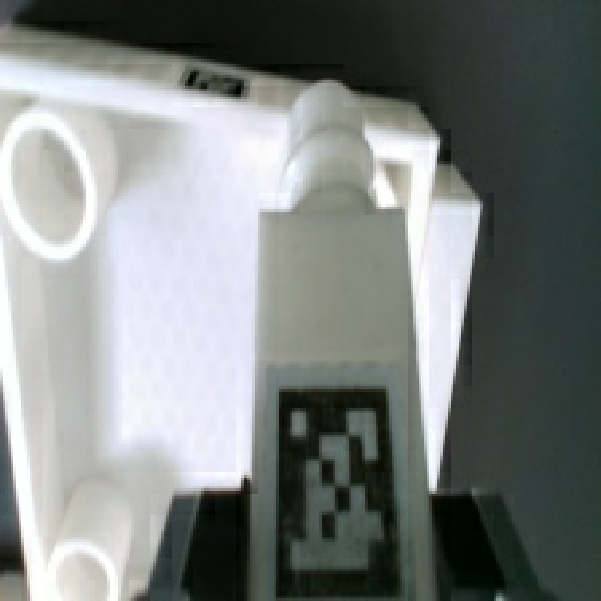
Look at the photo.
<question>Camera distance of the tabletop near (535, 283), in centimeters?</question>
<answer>20.1 cm</answer>
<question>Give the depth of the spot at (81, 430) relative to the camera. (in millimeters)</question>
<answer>203 mm</answer>
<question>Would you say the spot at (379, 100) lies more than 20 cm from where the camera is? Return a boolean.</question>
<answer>false</answer>
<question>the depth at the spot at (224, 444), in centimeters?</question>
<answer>21.1 cm</answer>
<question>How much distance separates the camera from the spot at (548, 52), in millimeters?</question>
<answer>173 mm</answer>
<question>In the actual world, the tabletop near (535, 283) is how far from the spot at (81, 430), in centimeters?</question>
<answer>21.9 cm</answer>
